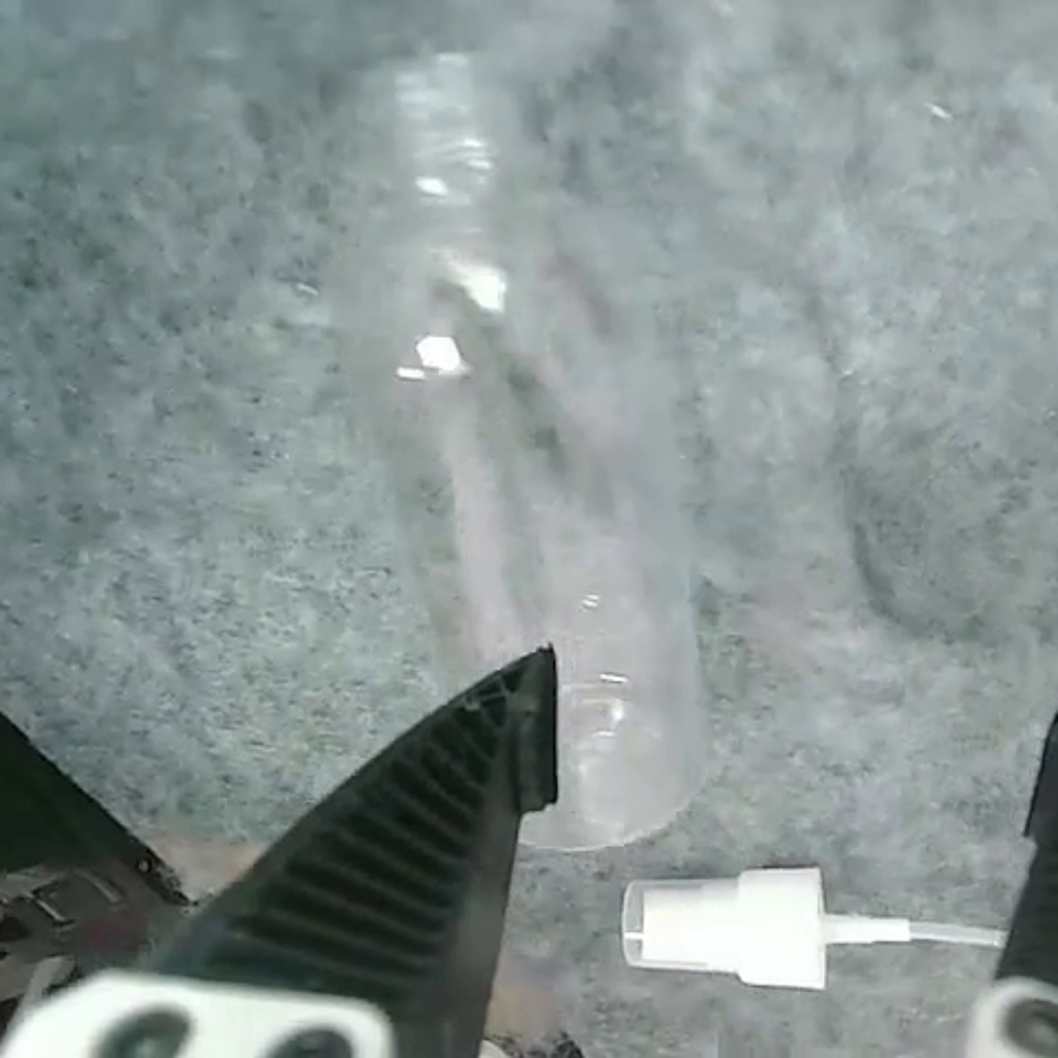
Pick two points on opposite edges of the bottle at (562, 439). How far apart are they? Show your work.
Actual size: about 4.8 cm
Edges: (400, 485), (669, 409)
Size in pixels = sqrt((669 - 400)^2 + (485 - 409)^2) = 280 px
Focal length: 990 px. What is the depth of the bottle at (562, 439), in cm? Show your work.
Depth = focal length * actual size / size in pixels = 990 * 4.8 / 280 = 17.0 cm
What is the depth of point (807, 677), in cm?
18.7
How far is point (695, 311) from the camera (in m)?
0.153
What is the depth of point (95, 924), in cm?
22.5
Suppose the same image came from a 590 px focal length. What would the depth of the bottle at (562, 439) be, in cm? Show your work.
Depth = focal length * actual size / size in pixels = 590 * 4.8 / 280 = 10.1 cm
